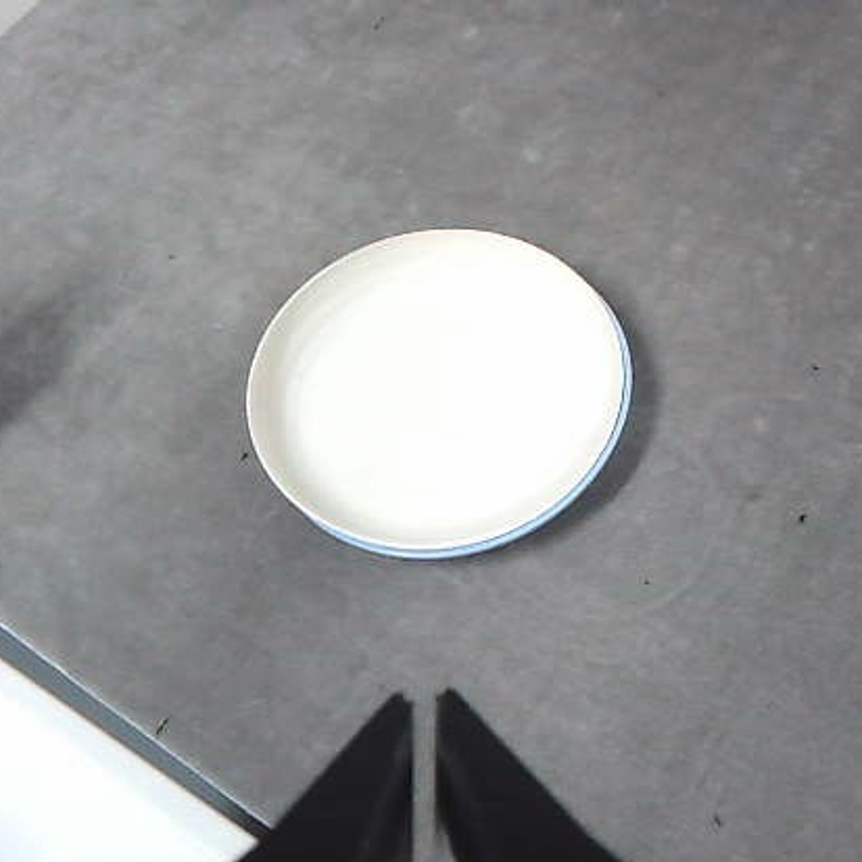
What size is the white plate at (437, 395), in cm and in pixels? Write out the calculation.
Actual size ≈ 19.6 cm
Opposite edges: (311, 517), (564, 265)
Size in the image = √((564 − 311)² + (517 − 265)²) = 357 px
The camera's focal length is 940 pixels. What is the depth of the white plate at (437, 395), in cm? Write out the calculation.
Depth = focal length × actual size ÷ size in the image = 940 × 19.6 ÷ 357 = 51.6 cm
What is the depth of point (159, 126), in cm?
69.0
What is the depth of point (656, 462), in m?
0.474
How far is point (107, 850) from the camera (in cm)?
44.6
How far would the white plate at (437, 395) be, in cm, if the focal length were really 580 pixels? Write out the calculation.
Depth = focal length × actual size ÷ size in the image = 580 × 19.6 ÷ 357 = 31.8 cm
